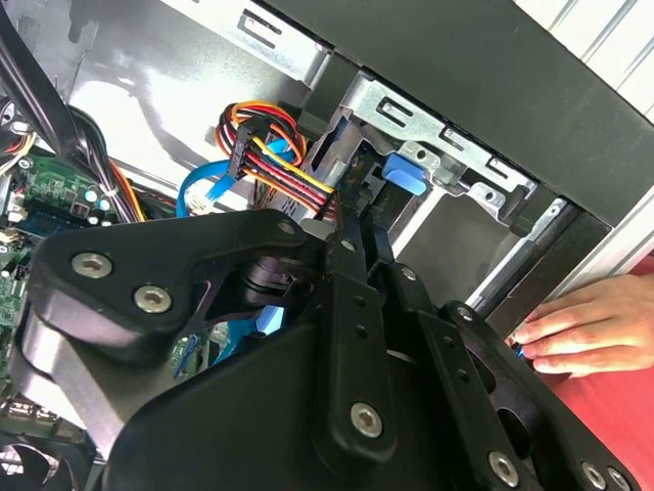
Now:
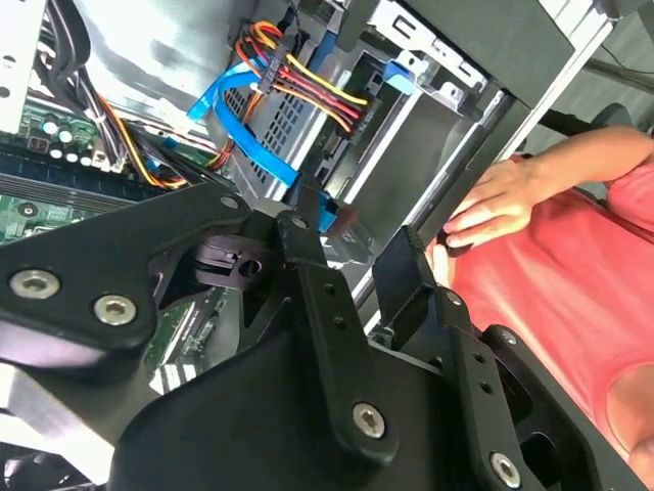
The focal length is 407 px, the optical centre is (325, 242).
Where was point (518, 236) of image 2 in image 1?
[645, 373]
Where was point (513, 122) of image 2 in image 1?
[582, 241]
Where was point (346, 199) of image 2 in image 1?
hidden
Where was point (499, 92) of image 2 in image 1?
[557, 200]
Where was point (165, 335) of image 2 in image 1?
hidden
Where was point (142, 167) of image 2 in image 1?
hidden
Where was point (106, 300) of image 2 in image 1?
on the gripper
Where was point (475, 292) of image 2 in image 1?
hidden
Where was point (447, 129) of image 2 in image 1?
[492, 240]
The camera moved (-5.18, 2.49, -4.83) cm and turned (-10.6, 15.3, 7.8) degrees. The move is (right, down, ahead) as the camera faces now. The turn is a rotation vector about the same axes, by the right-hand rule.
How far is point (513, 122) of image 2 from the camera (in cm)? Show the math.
In image 1: (582, 241)
Lens distortion: small
Without the rotation = (582, 241) rotated by (10.6, -15.3, -7.8) degrees = (446, 144)
Shift in x = 446 − 513 = -67 px
Pixels from centre = 446 − 325 = 121 px
Depth = (focal length × move right − pixels from centre × move ahead) / shift = (407 × (-5.18) − 121 × (-4.83)) / (-67) = (-2108.26 − (-584.43)) / (-67) = -1523.83 / (-67) = 22.7 cm
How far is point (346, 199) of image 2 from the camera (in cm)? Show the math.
In image 1: hidden, so can't triangulate
Depth ≈ 23.7 cm
